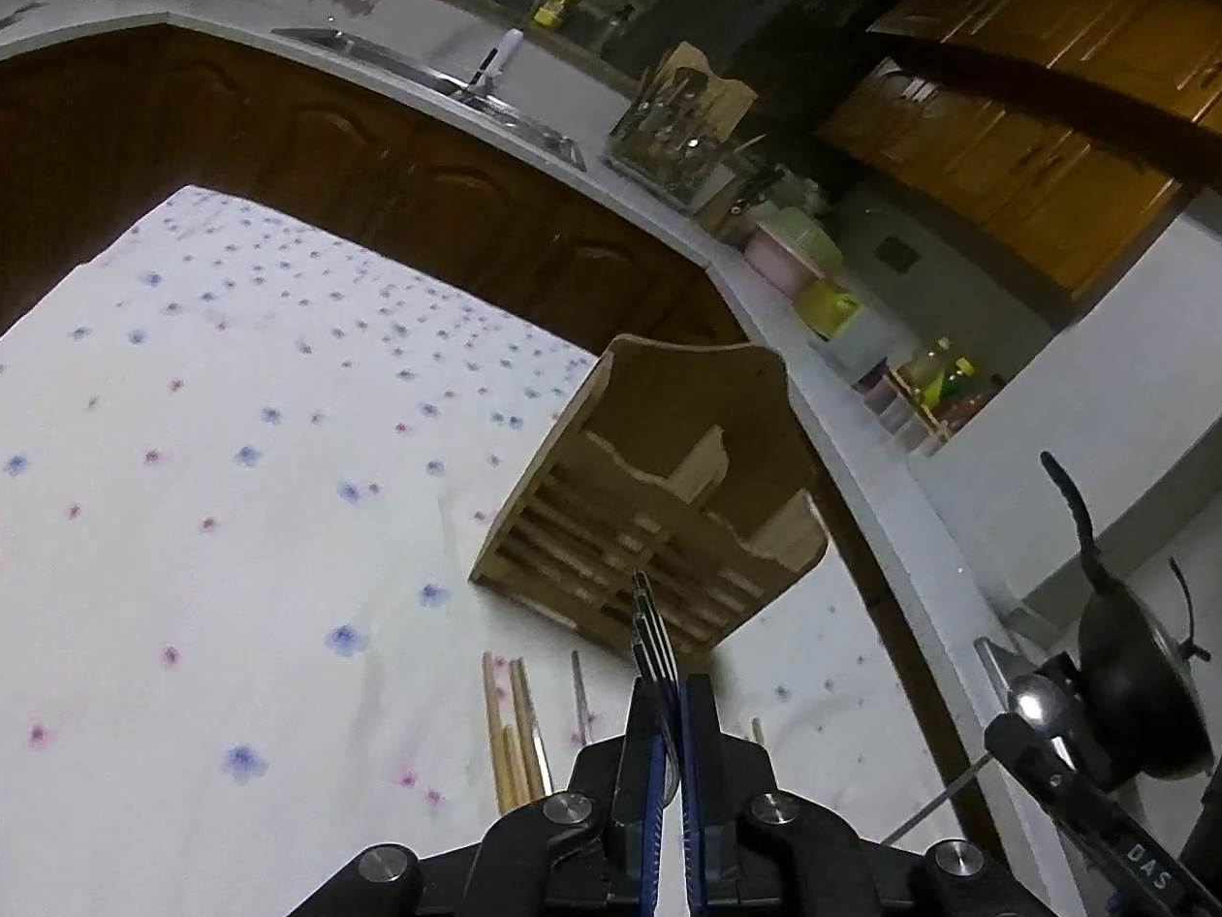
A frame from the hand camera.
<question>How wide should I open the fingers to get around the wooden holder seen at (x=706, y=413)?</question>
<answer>14.8 cm</answer>
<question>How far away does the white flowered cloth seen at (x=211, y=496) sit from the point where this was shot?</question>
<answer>23.2 cm</answer>
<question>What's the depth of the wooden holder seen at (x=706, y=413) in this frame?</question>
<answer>32.0 cm</answer>
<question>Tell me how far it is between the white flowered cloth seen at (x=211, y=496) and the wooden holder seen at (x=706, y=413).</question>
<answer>26.5 cm</answer>
